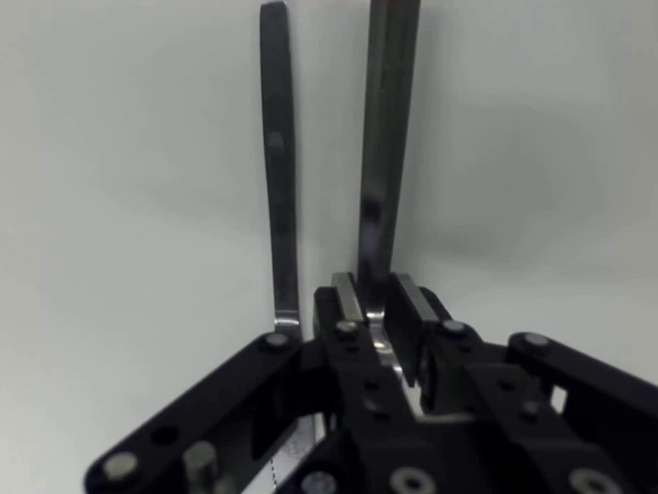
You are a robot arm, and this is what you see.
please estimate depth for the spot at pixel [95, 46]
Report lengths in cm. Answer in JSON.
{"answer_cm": 17.5}
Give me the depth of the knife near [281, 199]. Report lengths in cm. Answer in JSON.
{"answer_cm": 17.4}
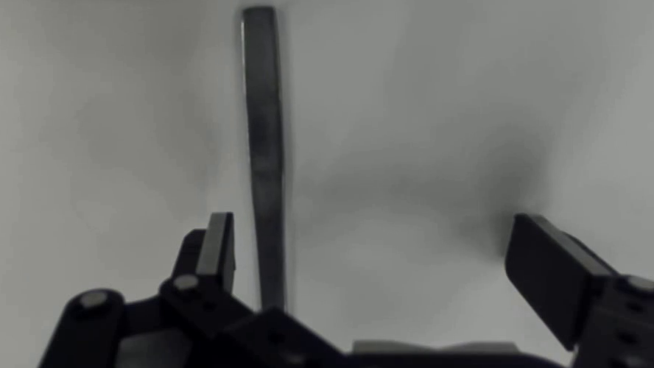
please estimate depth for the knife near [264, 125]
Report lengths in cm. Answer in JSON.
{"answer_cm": 15.7}
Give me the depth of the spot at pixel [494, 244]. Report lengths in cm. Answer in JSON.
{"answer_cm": 16.8}
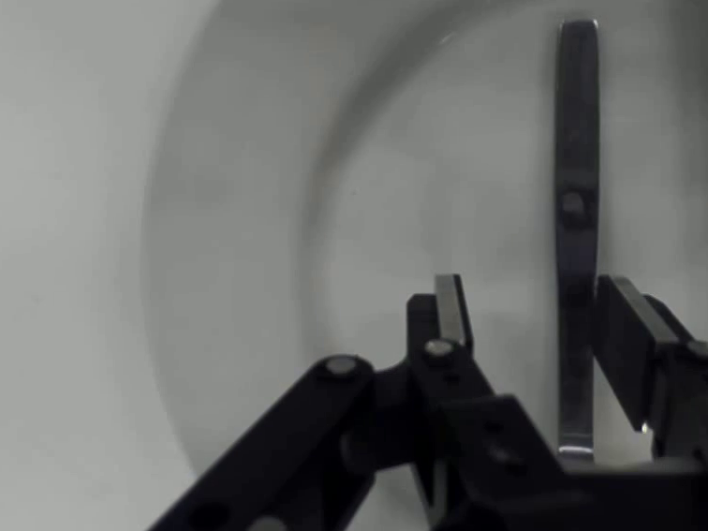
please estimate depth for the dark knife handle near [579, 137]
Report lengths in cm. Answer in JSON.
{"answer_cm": 16.7}
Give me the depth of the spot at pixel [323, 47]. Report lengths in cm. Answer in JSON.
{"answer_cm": 17.0}
